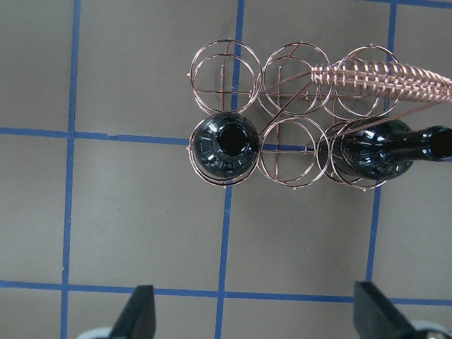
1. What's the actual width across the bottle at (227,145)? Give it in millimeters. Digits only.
70
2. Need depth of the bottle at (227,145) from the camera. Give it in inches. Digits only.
9.9
